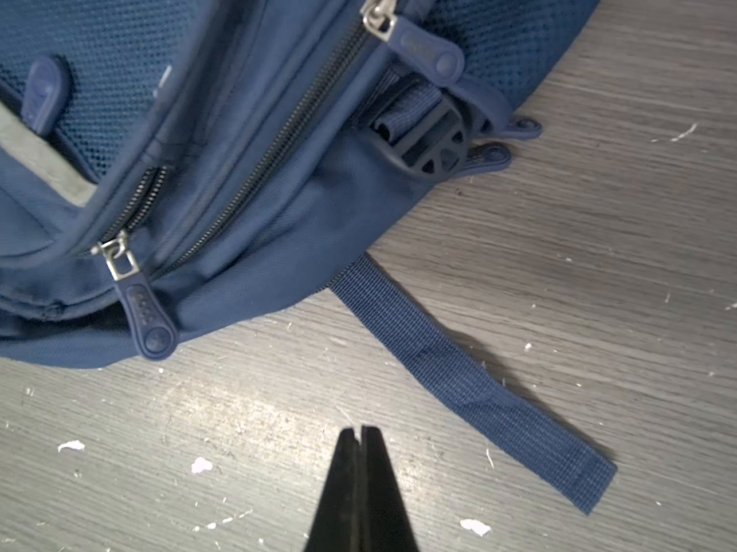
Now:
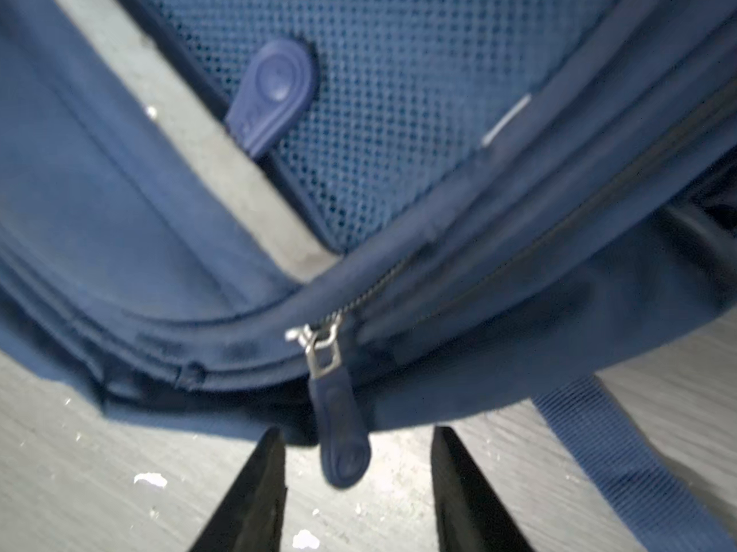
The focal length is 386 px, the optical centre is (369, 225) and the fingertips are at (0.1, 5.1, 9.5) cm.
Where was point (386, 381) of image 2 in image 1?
[196, 291]
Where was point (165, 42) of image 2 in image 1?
out of view
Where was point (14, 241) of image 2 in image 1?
out of view
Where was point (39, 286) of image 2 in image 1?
out of view
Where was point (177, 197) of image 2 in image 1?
out of view
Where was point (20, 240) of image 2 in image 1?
out of view
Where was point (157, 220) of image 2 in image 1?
out of view
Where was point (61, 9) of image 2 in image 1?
out of view
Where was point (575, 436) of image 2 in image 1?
[383, 328]
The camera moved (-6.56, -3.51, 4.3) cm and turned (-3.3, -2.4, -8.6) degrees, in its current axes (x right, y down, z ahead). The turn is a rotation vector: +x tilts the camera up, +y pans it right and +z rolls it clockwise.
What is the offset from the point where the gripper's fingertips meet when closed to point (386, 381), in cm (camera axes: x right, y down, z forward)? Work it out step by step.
In image 1: (196, 291)
Lens distortion: small
Corrected for the turn = (196, 291) rotated by (3.3, 2.4, 8.6) degrees = (210, 243)
Shift in x = 210 - 386 = -176 px
Pixels from centre = 210 - 369 = -159 px
Depth = (focal length · move right - pixels from centre · move ahead) / shift = (386 · (-6.56) - (-159) · 4.3) / (-176) = (-2532.16 - (-683.7)) / (-176) = -1848.46 / (-176) = 10.5 cm
Right of the camera ≈ 0.5 cm
Down from the camera ≈ 4.0 cm
From the fingertips = (right, down, depth) - fingertips = (0.5, 4.0, 10.5) - (0.1, 5.1, 9.5) = (0.4, -1.1, 1.0) cm
Between the fingers? maybe
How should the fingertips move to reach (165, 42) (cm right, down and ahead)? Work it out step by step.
In image 1: out of view, so can't triangulate
Estimated depth ≈ 7.7 cm
Right of the camera ≈ -4.1 cm
Down from the camera ≈ -3.4 cm
From the fingertips = (right, down, depth) - fingertips = (-4.1, -3.4, 7.7) - (0.1, 5.1, 9.5) = (-4.2, -8.5, -1.8) cm
Between the fingers? no
